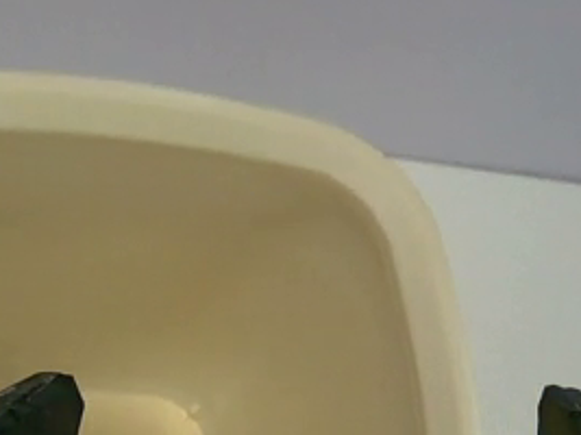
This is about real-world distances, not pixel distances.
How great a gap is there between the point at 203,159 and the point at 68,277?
0.325ft

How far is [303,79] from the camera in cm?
54.4

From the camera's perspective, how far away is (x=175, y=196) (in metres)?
0.298

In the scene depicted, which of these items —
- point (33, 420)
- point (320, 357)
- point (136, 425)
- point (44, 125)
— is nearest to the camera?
point (33, 420)

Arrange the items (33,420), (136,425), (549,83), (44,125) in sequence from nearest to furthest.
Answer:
(33,420), (44,125), (136,425), (549,83)

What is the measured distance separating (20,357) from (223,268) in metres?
0.115

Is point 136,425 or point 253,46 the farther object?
point 253,46

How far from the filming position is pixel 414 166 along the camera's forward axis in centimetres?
64.0

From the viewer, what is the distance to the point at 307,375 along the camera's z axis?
356 mm

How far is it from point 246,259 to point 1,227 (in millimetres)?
92

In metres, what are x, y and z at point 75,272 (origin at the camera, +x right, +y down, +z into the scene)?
(-0.085, 0.022, 0.341)

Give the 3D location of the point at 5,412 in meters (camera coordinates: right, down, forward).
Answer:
(-0.041, 0.028, 0.122)

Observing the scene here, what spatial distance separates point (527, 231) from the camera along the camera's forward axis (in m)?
0.651

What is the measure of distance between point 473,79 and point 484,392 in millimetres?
209

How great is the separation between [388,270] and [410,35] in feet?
0.863

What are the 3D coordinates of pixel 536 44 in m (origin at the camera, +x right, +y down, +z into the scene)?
(0.151, -0.105, 0.527)

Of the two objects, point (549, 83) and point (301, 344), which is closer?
point (301, 344)

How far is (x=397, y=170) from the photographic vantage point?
287 millimetres

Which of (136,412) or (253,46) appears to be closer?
(136,412)

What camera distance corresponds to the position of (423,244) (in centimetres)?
28.1

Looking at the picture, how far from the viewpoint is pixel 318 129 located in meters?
0.282

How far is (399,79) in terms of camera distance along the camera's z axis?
550 mm

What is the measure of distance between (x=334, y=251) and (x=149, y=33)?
243 millimetres
